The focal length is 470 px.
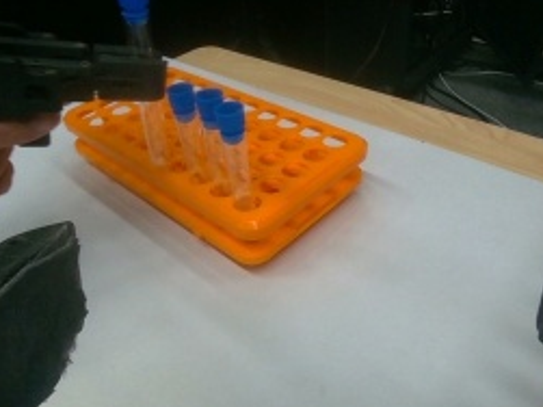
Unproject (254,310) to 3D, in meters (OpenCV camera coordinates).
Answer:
(-0.011, 0.066, 0.287)

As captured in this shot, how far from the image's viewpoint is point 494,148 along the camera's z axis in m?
0.44

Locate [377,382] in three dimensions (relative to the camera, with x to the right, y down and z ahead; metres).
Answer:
(0.055, 0.094, 0.246)

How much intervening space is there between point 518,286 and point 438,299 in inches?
1.99

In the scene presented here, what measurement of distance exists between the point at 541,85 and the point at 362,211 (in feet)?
5.91

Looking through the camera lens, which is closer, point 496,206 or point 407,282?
point 407,282

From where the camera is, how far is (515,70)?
1631 millimetres

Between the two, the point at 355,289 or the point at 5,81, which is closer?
the point at 5,81

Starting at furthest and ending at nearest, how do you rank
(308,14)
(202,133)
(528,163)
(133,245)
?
(308,14) > (528,163) > (133,245) > (202,133)

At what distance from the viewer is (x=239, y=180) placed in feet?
0.91

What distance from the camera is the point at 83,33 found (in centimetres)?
122.2

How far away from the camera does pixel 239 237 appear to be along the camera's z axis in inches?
11.38

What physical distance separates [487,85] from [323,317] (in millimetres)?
1841

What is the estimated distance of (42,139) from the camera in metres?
0.26

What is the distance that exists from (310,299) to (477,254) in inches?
4.54

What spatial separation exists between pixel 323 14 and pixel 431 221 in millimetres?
1349

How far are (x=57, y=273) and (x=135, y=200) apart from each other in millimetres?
317

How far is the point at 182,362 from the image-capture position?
26.3 centimetres

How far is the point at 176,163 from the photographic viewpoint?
338mm

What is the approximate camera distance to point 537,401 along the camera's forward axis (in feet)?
0.76

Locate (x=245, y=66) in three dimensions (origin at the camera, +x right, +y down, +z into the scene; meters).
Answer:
(-0.035, -0.183, 0.629)

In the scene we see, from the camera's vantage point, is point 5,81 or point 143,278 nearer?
point 5,81

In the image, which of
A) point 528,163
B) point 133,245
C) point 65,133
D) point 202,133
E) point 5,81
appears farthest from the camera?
point 65,133
